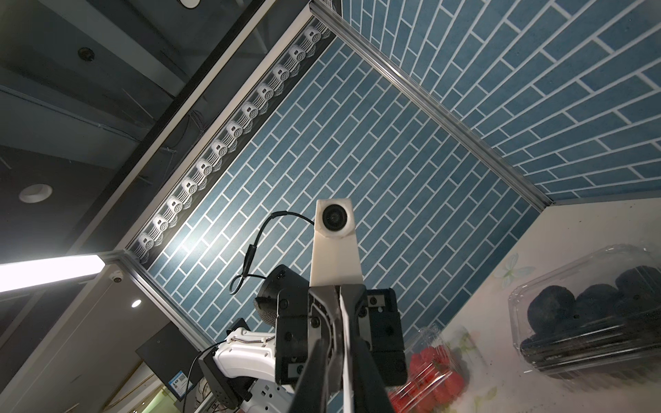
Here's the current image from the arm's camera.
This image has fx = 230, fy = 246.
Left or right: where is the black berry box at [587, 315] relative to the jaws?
Right.

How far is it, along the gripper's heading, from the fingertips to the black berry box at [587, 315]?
Around 6.5 in.

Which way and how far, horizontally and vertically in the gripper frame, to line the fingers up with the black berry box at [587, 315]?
13.5 in to the right, then 6.6 in down.

